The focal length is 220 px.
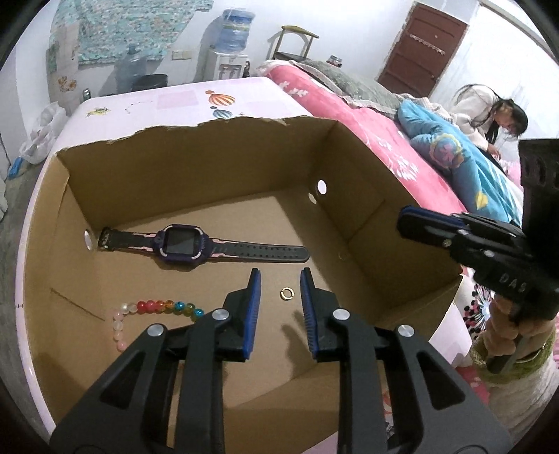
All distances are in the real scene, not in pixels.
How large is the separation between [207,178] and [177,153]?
48mm

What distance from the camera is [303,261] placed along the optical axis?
232 mm

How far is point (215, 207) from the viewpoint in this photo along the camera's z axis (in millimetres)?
239

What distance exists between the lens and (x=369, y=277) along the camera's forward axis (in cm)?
23.9

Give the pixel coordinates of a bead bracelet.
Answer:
[154,309]

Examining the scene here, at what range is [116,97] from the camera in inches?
13.23

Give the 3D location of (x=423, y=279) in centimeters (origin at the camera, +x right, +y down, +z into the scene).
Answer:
(14.2, 5.7, 17.5)

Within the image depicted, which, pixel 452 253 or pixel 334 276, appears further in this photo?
pixel 334 276

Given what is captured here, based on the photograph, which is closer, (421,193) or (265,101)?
(421,193)

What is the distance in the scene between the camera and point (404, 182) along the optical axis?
0.35m

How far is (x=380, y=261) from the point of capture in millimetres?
221

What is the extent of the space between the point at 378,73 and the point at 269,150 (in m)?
3.14

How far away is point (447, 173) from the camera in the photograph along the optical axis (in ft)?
1.62

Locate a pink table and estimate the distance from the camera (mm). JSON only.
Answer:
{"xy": [175, 98], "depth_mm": 384}

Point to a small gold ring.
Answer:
[287, 293]

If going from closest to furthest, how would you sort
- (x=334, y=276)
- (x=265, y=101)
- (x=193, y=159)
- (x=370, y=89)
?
(x=193, y=159), (x=334, y=276), (x=265, y=101), (x=370, y=89)

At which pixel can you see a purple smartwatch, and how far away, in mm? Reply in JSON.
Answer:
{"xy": [183, 243], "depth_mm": 190}

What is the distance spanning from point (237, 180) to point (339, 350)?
0.669 ft

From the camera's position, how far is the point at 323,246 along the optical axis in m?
0.25

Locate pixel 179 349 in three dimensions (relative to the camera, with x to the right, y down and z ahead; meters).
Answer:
(-0.038, 0.047, 0.063)

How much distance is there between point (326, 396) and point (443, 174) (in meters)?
0.67
